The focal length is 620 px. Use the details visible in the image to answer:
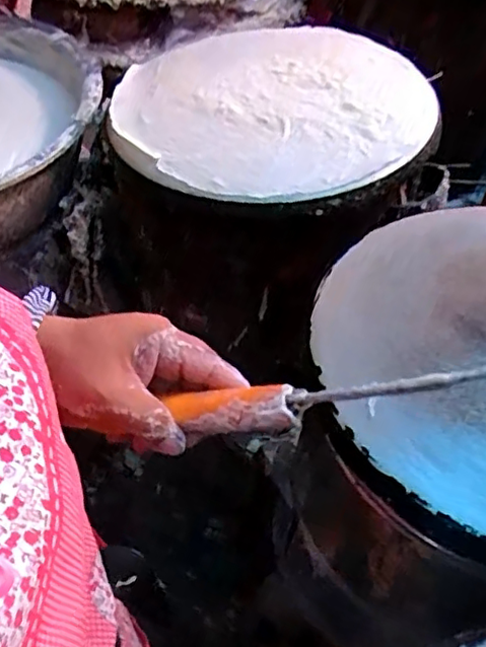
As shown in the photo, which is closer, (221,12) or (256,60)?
(256,60)

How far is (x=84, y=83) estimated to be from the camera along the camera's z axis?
3.225ft

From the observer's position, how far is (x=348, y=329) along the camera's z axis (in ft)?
1.91

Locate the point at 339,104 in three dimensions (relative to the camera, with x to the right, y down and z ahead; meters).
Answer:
(0.106, -0.244, 0.785)

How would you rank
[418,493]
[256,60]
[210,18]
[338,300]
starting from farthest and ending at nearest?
[210,18], [256,60], [338,300], [418,493]

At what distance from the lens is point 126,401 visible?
1.057 ft

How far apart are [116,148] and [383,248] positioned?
34.0 cm

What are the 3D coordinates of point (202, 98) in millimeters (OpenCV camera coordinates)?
(-53, -264, 802)

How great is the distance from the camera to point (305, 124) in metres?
0.76

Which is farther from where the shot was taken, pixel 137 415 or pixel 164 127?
pixel 164 127

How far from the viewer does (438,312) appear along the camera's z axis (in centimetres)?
57.7

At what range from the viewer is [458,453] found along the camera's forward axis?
1.610 ft

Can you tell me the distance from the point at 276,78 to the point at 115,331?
577 millimetres

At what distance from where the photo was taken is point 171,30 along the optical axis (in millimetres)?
1118

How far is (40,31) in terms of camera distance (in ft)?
3.61

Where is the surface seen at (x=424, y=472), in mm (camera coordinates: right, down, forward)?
(136, 114, 477)

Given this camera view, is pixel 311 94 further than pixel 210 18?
No

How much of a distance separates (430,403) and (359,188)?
27.7 centimetres

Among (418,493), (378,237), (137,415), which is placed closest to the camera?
(137,415)

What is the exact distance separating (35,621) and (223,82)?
74.2 centimetres

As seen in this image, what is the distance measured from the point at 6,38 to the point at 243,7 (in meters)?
0.41

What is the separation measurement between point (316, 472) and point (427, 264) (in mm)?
274

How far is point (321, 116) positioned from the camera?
771 mm
